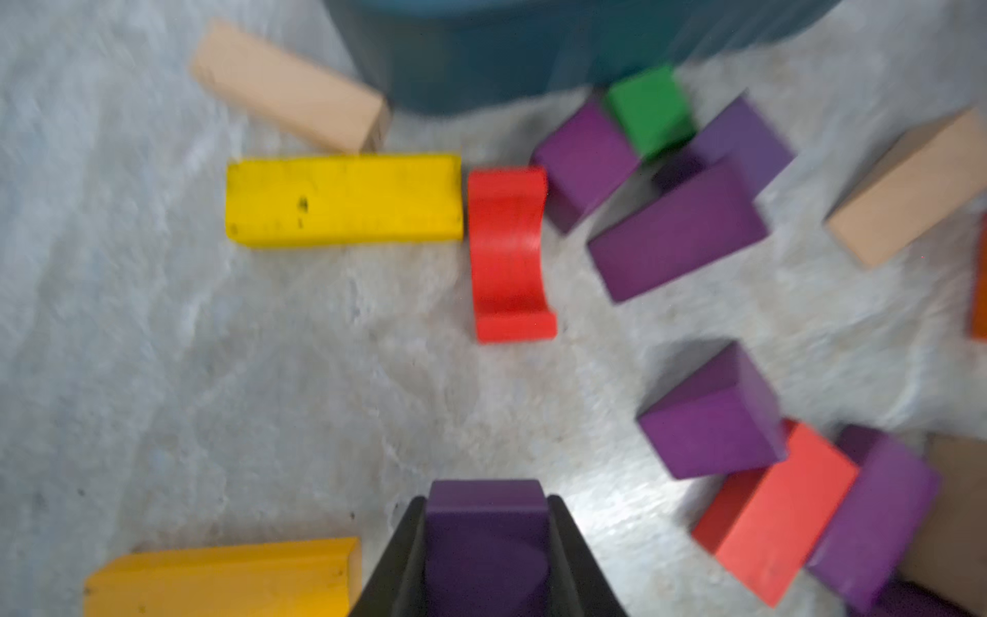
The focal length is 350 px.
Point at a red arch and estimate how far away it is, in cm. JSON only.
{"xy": [509, 194], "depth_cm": 12.1}
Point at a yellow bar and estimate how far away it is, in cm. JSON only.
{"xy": [334, 200], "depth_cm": 13.1}
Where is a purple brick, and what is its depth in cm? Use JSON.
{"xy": [711, 429], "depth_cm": 12.7}
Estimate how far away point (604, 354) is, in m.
0.146
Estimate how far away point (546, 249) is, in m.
0.149
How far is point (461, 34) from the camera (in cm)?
9.9
